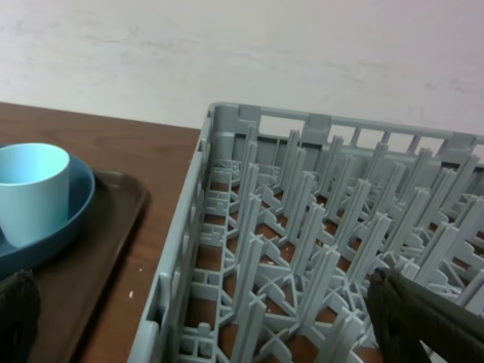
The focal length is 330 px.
**remaining fingertip advance to the brown tray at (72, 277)? Give it in inches.**
approximately 6.5 in

**Looking at the image, is the brown tray situated on the gripper's left or right?**
left

